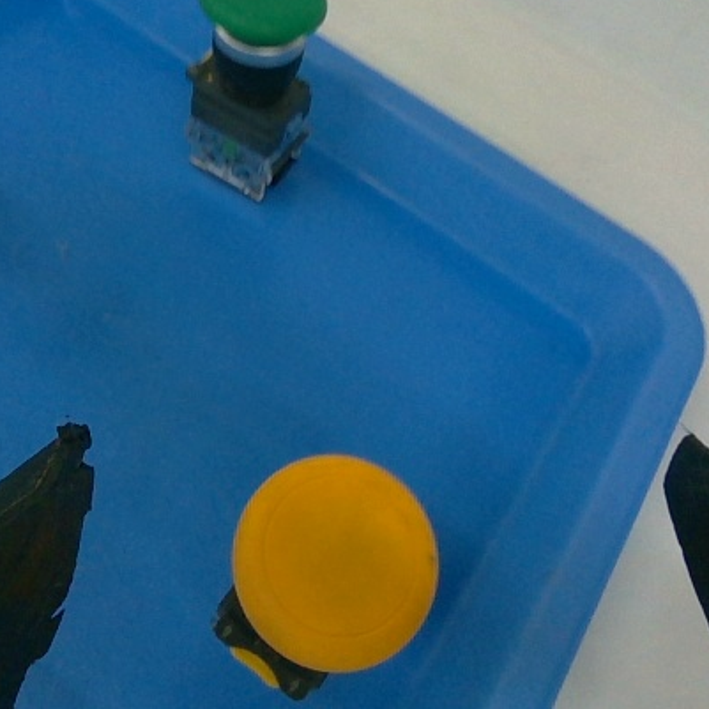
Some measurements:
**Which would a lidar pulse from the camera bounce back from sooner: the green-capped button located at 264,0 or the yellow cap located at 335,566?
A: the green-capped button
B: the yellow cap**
B

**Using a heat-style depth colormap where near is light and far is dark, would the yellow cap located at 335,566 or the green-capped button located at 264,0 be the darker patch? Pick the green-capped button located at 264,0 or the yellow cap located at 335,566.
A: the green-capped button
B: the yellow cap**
A

